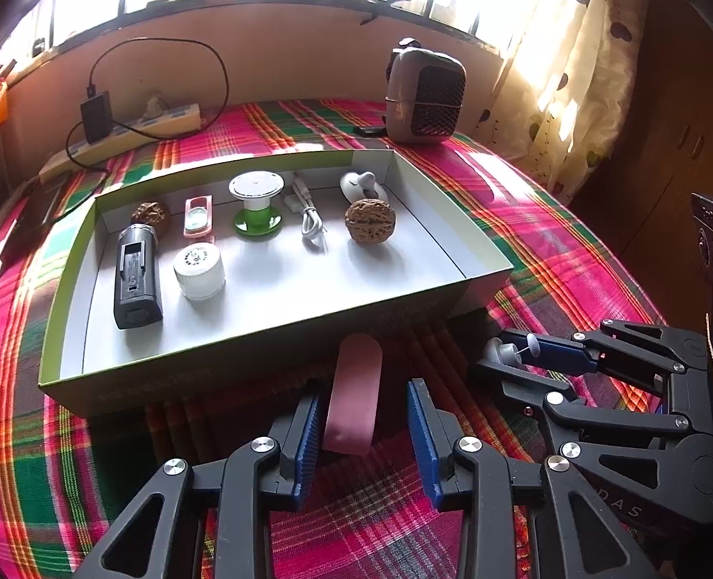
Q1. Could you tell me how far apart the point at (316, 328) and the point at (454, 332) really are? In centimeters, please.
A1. approx. 8.6cm

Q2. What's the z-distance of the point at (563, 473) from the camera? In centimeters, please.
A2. approx. 5.4cm

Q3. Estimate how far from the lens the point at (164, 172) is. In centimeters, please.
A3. approx. 23.4cm

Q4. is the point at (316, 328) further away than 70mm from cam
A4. yes

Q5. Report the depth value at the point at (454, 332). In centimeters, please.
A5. approx. 16.1cm

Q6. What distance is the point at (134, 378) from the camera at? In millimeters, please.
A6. approx. 86mm

